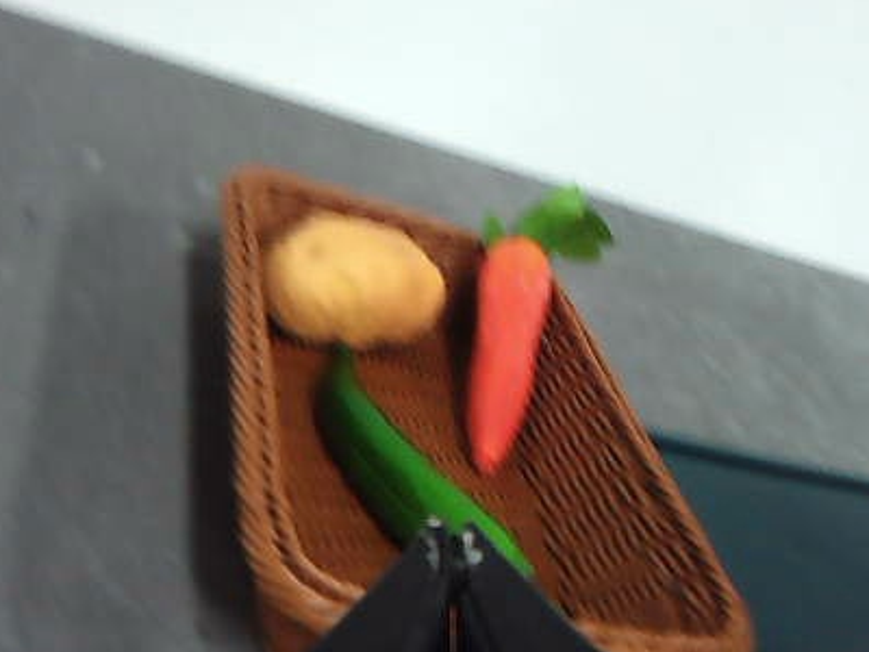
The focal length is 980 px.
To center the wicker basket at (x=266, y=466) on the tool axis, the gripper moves 6.1 cm to the left and 7.5 cm down.
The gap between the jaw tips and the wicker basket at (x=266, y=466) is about 20.1 cm.
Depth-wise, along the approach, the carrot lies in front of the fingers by 34.7 cm.
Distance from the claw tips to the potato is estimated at 34.1 cm.
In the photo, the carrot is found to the right of the gripper.
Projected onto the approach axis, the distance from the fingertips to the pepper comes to 24.2 cm.
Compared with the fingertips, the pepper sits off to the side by 2.6 cm to the left.
